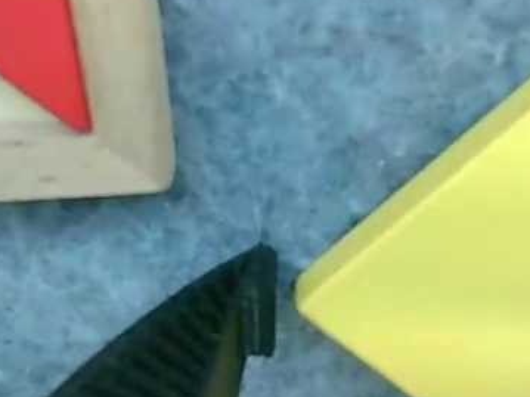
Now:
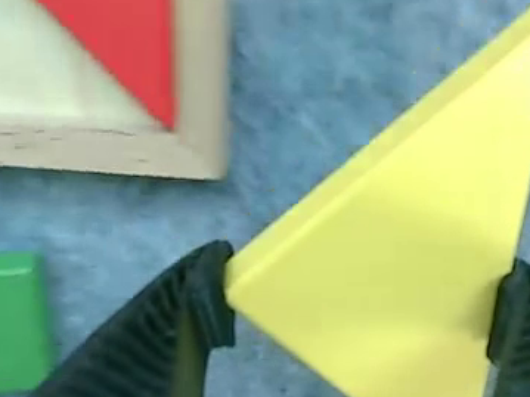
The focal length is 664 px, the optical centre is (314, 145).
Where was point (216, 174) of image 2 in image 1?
[159, 185]
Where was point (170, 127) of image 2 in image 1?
[85, 130]
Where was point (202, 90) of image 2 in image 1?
[124, 70]
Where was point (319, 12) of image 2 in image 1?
out of view
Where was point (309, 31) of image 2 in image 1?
out of view
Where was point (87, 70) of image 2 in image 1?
out of view
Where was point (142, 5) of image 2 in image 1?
out of view
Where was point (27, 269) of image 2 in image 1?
out of view
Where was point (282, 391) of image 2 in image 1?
out of view
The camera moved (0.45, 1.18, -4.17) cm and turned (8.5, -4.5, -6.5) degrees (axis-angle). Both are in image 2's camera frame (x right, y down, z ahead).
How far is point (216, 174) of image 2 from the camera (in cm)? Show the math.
Same point in image 1: (159, 185)
Lens distortion: small
With the camera's turn undone = (159, 185) rotated by (-8.5, 4.5, 6.5) degrees = (202, 269)
Parallax in y = 269 - 174 = 95 px
Pixels from centre = 269 - 145 = 124 px
Depth = (focal length * move down - pixels from centre * move ahead) / parallax = (664 * 1.18 - 124 * (-4.17)) / 95 = (783.52 - (-517.08)) / 95 = 1300.6 / 95 = 13.7 cm
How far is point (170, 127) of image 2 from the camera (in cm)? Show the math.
Same point in image 1: (85, 130)
Lens distortion: small
With the camera's turn undone = (85, 130) rotated by (-8.5, 4.5, 6.5) degrees = (139, 205)
Parallax in y = 205 - 127 = 78 px
Pixels from centre = 205 - 145 = 60 px
Depth = (focal length * move down - pixels from centre * move ahead) / parallax = (664 * 1.18 - 60 * (-4.17)) / 78 = (783.52 - (-250.2)) / 78 = 1033.72 / 78 = 13.3 cm
